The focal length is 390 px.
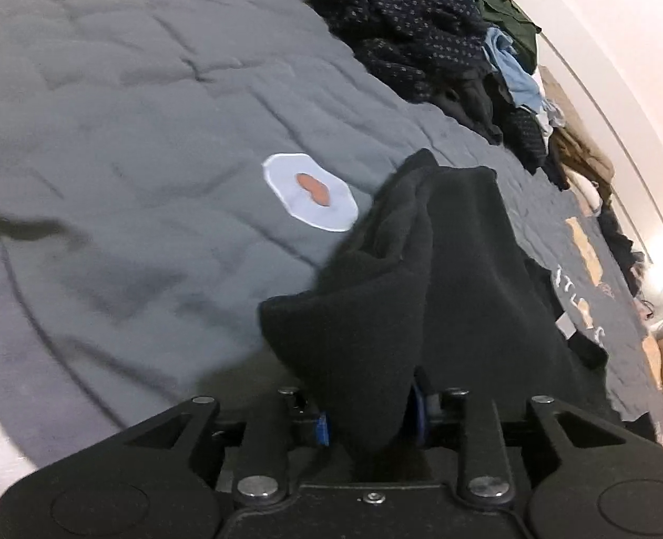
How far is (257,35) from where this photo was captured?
1.019ft

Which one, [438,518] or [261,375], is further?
[261,375]

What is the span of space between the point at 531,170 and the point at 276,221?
0.817m

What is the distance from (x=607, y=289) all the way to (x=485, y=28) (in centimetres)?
77.4

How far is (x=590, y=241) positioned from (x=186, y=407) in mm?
1210

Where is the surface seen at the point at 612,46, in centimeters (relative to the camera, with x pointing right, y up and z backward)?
(124.8, 104.8, -123.4)

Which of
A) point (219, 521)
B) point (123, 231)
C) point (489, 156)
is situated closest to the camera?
point (219, 521)

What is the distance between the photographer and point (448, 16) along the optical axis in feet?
1.367

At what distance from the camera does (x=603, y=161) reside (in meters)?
1.329

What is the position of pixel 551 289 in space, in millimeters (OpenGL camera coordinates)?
(255, -22, -406)

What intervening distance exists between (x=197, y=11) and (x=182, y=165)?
0.183 m

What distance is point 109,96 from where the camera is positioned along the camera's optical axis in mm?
180

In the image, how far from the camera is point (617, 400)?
519 mm

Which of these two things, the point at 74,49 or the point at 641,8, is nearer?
the point at 74,49

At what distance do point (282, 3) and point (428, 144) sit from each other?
24.6cm

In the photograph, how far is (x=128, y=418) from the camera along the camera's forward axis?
132 mm

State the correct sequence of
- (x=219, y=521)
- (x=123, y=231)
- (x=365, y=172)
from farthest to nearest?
(x=365, y=172) > (x=123, y=231) > (x=219, y=521)

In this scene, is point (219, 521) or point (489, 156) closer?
point (219, 521)

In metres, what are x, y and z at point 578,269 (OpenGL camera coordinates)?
(0.517, 0.003, -0.711)

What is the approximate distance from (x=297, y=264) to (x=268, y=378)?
0.062 m

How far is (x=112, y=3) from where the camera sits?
209 millimetres

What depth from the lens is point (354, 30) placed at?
1.371 ft

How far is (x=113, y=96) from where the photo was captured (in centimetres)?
18.2
